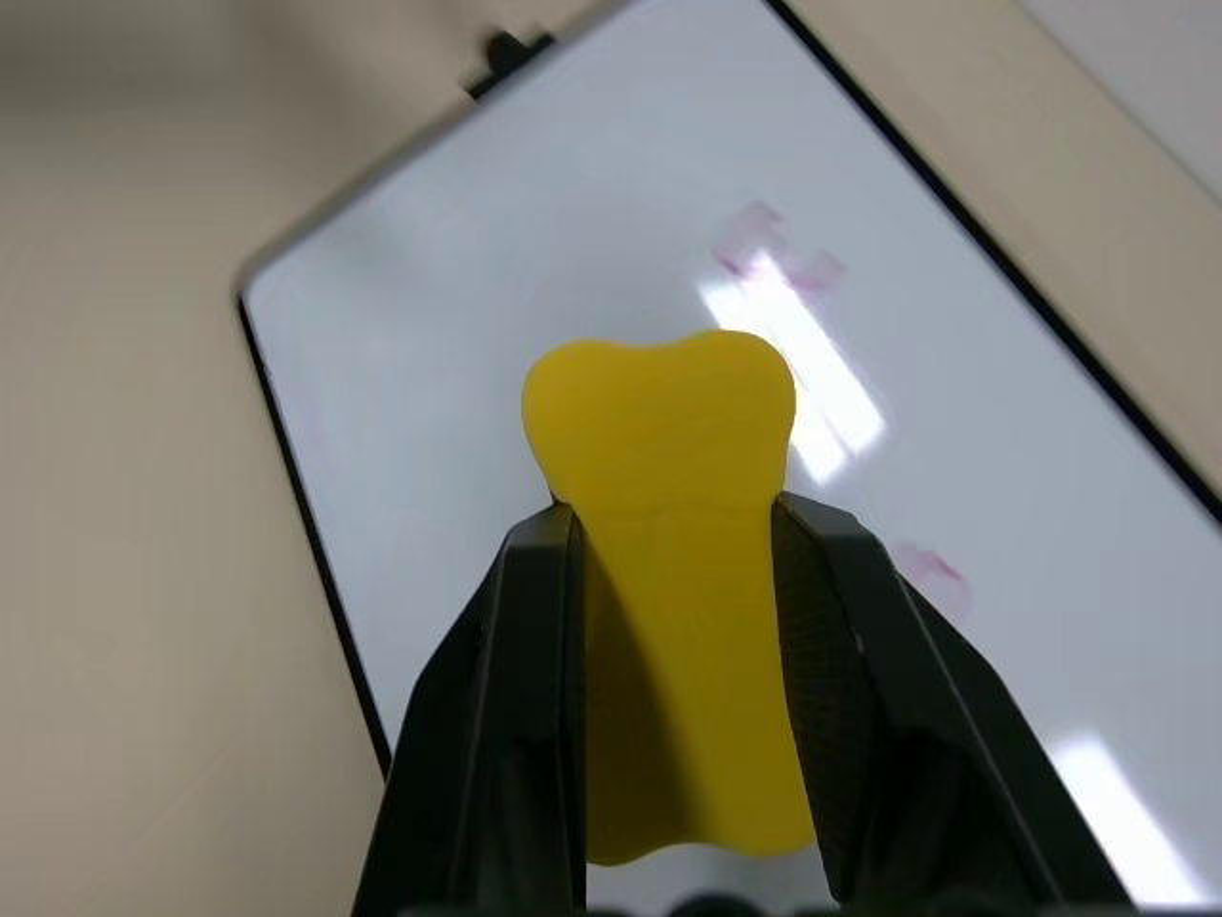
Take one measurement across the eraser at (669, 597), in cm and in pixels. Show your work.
Physical size ≈ 6.5 cm
Edge pixels: (655, 344), (684, 841)
Apparent size = sqrt((684 - 655)^2 + (841 - 344)^2) = 498 px
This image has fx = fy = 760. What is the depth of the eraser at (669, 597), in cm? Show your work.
Depth = focal length * physical size / apparent size = 760 * 6.5 / 498 = 9.9 cm
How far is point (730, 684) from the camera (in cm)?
9.4
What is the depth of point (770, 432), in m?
0.104
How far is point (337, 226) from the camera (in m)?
0.254
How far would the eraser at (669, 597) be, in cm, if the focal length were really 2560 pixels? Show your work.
Depth = focal length * physical size / apparent size = 2560 * 6.5 / 498 = 33.4 cm
